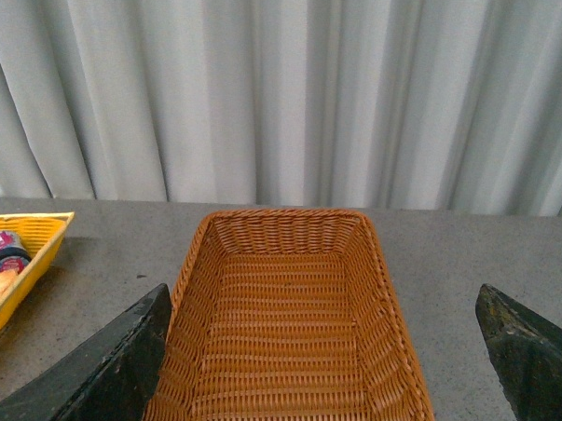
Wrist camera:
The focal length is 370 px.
The spot at 135,274 has a depth from the camera of 21 in.
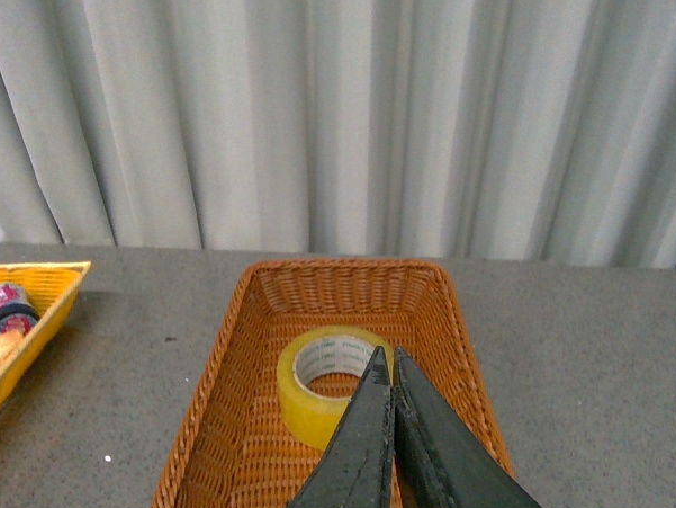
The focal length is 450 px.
The spot at 631,83 has a depth from the camera of 23 in.
